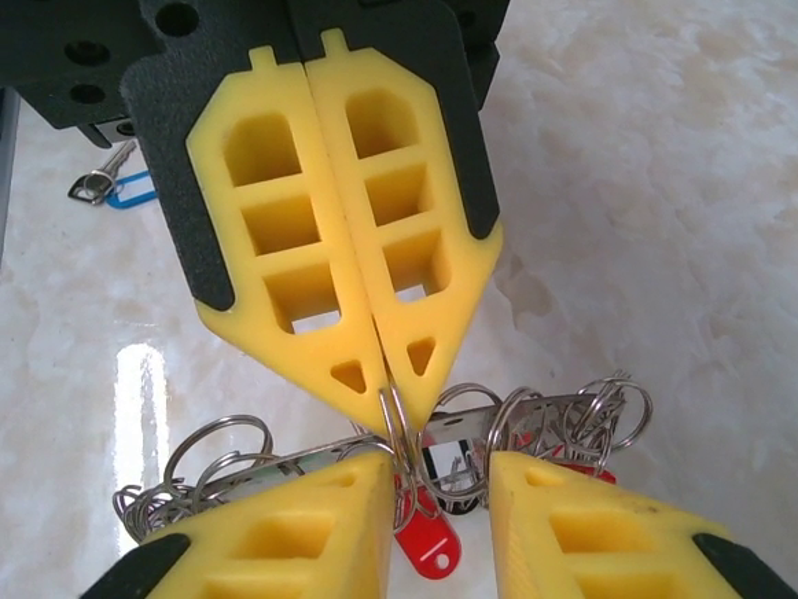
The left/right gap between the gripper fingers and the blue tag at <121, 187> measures 19 cm to the left.
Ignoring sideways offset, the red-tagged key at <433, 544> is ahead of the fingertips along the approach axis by 9 cm.
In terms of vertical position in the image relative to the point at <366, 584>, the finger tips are further up.
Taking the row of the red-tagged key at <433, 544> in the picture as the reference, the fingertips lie above it.
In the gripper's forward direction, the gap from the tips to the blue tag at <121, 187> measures 25 cm.
